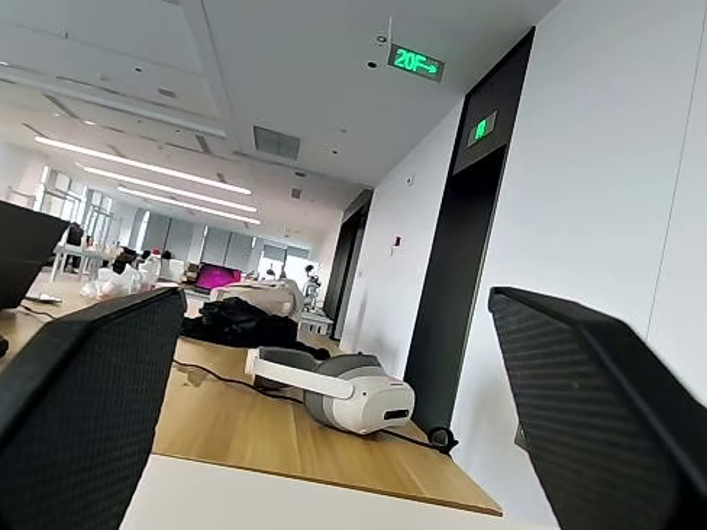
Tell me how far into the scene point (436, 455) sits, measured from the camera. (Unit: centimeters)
60.8cm from the camera.
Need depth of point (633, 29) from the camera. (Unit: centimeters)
That's 155.6cm.
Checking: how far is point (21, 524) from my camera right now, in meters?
Approximately 0.053m.
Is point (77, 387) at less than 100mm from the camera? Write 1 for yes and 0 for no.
1
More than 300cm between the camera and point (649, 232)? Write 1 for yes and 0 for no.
0
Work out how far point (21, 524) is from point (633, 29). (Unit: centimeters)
Best guess: 199.7cm.
